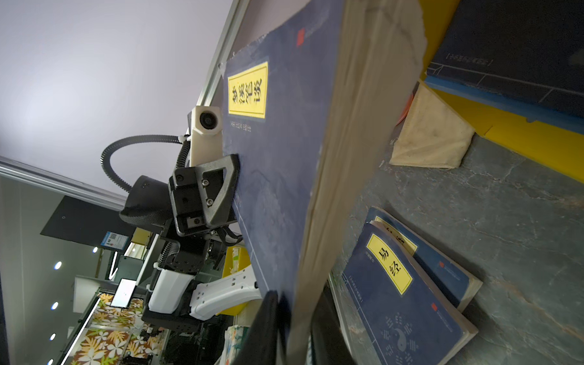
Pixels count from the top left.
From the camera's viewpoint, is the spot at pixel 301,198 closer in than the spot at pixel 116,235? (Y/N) Y
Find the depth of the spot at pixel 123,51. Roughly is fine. ~497 millimeters
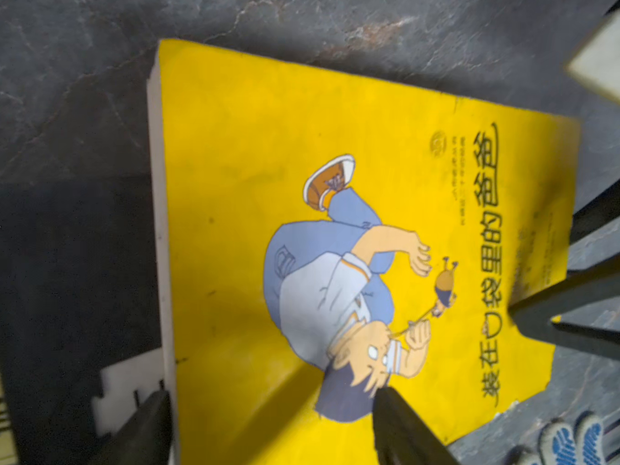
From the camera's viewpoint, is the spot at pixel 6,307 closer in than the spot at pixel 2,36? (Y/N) Y
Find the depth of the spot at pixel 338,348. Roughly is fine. ~104 millimeters
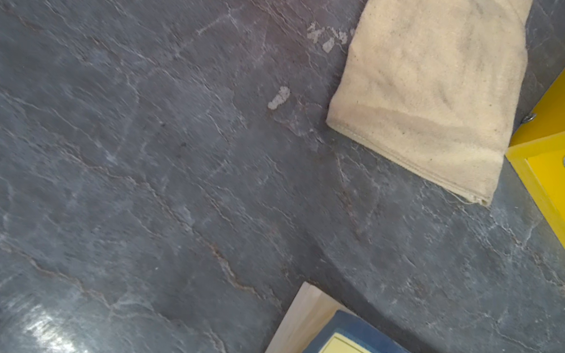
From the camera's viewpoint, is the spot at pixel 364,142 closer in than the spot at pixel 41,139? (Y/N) N
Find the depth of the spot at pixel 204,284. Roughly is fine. ~162 millimeters
